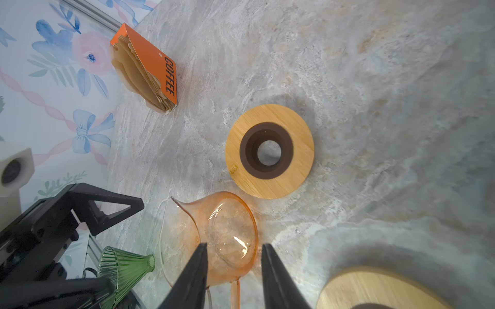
Distance of the orange box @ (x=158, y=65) from the lens? Use centimeters. Just the number.
35.4
For a straight-on approach to the orange box, what lateral and vertical repositioning does the gripper need first? Use centimeters.
14.9 left; 8.1 up
